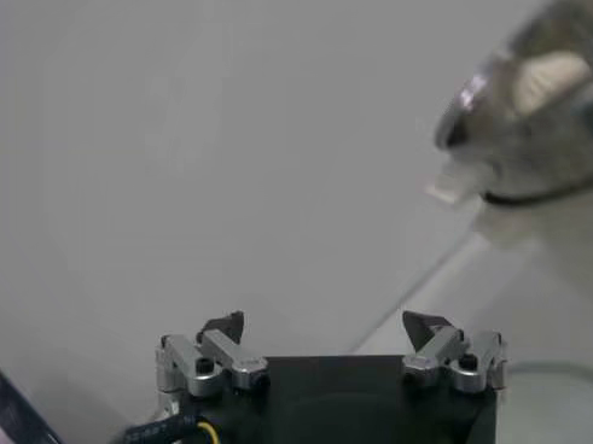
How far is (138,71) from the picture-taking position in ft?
2.136

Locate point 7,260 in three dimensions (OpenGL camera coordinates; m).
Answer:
(-0.514, -0.068, -0.708)

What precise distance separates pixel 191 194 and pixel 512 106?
49.3 cm

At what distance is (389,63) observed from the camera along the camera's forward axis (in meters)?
0.637

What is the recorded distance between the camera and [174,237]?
693 mm

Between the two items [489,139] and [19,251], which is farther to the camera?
[19,251]

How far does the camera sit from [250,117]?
658 mm

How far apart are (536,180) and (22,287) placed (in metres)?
0.809

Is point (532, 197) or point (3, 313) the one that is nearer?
point (532, 197)

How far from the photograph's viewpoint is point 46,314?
721 millimetres

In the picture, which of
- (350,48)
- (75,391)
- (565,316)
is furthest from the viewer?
(75,391)

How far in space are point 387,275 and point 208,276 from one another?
316mm

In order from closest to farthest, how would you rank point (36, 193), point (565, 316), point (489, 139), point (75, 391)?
1. point (489, 139)
2. point (565, 316)
3. point (36, 193)
4. point (75, 391)

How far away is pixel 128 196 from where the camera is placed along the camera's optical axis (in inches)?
26.93

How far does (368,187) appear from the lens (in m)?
0.672

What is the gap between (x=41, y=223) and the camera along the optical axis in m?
0.696

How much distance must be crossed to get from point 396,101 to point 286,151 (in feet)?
0.647

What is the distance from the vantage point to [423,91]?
2.108 feet

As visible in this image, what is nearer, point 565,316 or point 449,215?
point 565,316

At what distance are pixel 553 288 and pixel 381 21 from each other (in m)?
0.464

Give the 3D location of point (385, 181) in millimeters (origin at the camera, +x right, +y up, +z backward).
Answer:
(151, 68, -670)

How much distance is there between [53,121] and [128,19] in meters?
0.209

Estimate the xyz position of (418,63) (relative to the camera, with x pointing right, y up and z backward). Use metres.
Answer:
(0.197, 0.255, -0.635)
